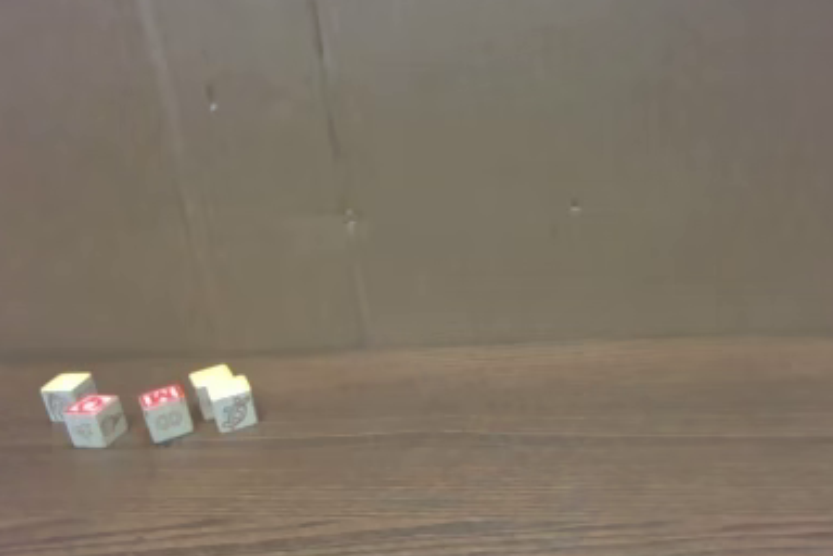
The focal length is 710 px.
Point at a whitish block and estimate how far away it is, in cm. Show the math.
Position in the image: (94, 418)
Edges: (68, 430), (121, 412)
Apparent size = √((121 - 68)² + (430 - 412)²) = 56 px
True size ≈ 4.2 cm
Depth = focal length · true size / apparent size = 710 · 4.2 / 56 = 53.2 cm
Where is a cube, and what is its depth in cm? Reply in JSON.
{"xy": [163, 402], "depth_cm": 52.3}
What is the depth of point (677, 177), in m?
0.55
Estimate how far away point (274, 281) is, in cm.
63.8
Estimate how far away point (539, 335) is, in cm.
62.0
